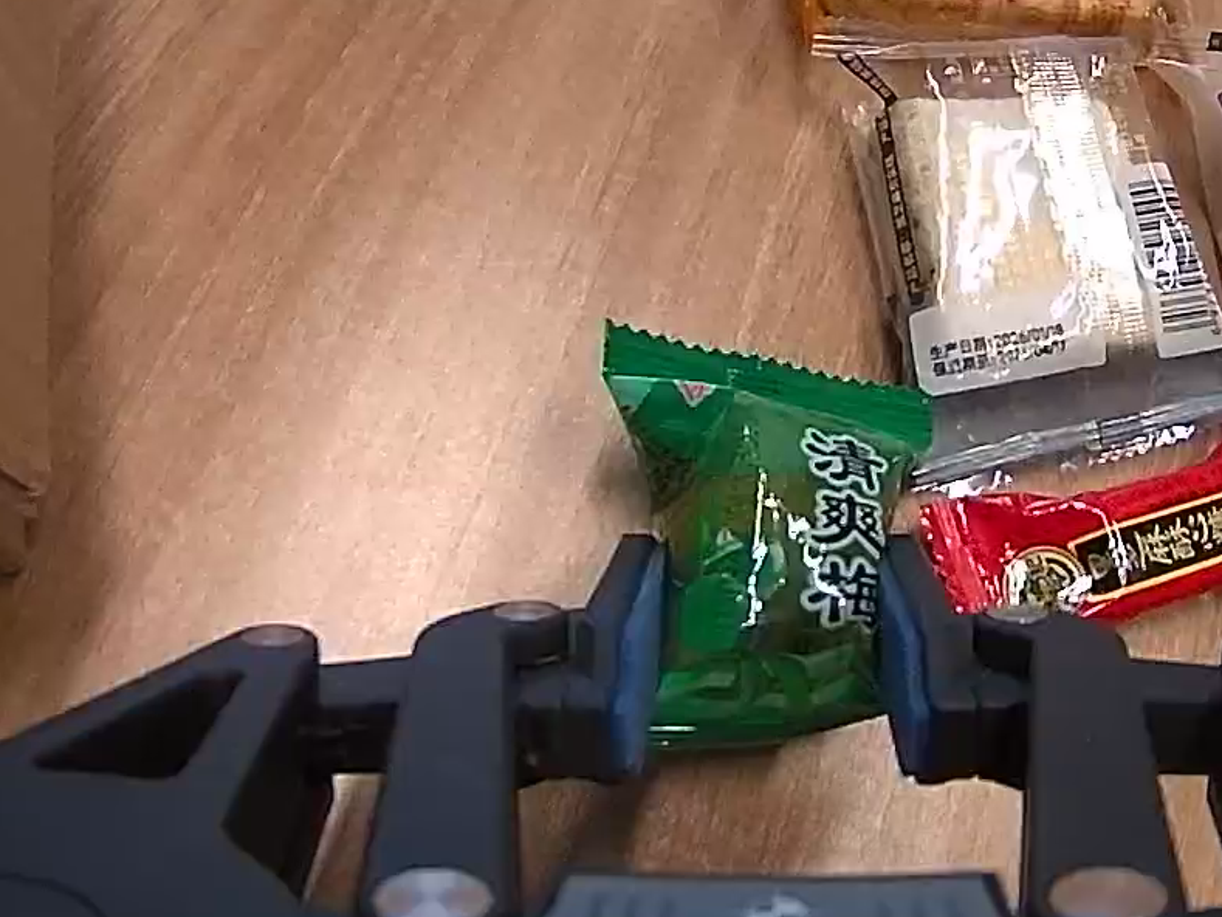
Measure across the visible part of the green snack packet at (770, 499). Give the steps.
Actual size ≈ 5.2 cm
Opposite edges: (764, 357), (782, 744)
Size in the image = sqrt((782 - 764)^2 + (744 - 357)^2) = 387 px
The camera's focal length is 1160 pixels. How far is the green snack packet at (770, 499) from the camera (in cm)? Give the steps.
Depth = focal length * actual size / size in the image = 1160 * 5.2 / 387 = 15.6 cm
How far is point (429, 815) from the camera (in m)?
0.069
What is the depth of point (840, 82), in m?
0.236
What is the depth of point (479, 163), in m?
0.207
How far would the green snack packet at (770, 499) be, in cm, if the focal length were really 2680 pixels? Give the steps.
Depth = focal length * actual size / size in the image = 2680 * 5.2 / 387 = 36.0 cm
